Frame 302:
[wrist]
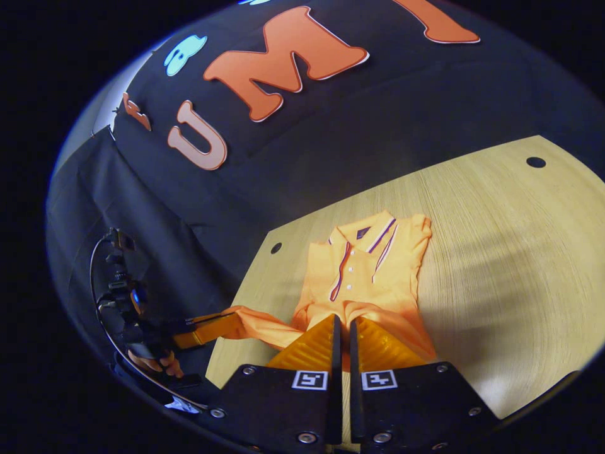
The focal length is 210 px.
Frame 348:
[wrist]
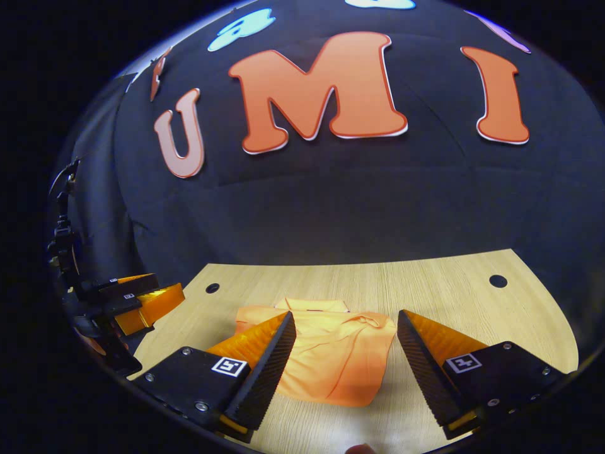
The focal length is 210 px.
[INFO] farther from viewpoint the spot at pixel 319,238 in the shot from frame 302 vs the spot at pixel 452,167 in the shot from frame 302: The spot at pixel 319,238 in the shot from frame 302.
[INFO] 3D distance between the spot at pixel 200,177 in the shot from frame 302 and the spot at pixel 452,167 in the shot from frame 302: 86 cm.
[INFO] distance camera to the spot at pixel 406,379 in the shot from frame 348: 18 cm.
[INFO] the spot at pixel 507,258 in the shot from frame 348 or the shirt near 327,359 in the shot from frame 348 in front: The shirt near 327,359 in the shot from frame 348.
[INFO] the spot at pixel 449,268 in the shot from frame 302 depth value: 22 cm.
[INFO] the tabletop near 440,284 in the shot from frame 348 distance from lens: 35 cm.
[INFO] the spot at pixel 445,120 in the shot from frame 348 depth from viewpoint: 26 cm.
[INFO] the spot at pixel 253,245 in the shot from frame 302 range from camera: 93 cm.
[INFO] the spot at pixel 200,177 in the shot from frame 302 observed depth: 74 cm.
